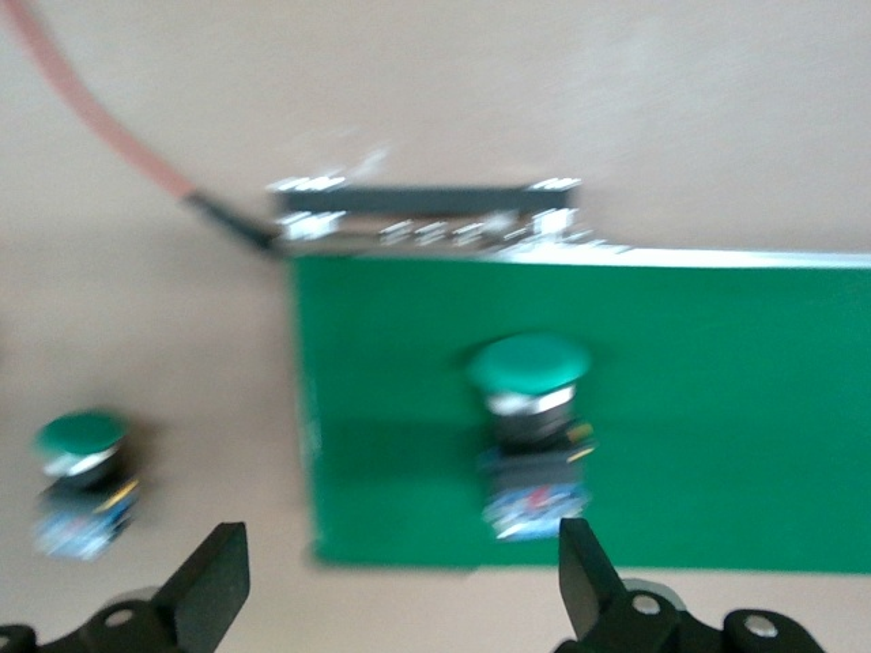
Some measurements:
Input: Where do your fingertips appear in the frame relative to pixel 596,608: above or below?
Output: Above.
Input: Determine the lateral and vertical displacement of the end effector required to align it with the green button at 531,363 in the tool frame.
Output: Right: 4.7 centimeters / up: 4.5 centimeters.
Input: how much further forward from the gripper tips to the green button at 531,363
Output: 5.2 centimeters.
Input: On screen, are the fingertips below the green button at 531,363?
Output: Yes.
